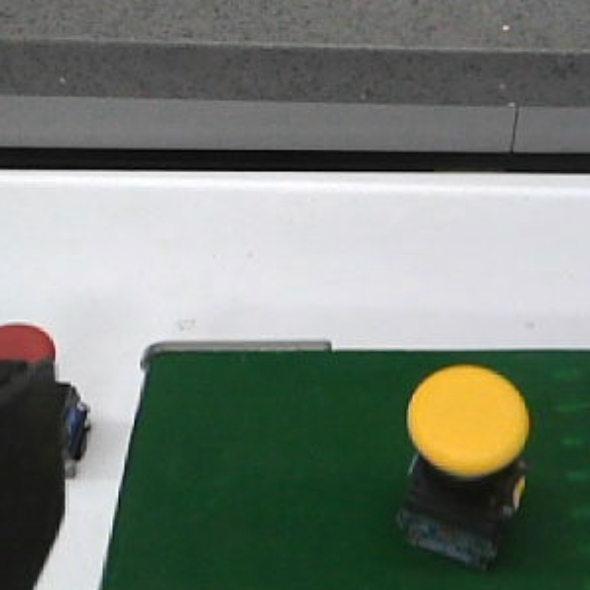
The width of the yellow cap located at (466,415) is 0.039 metres.
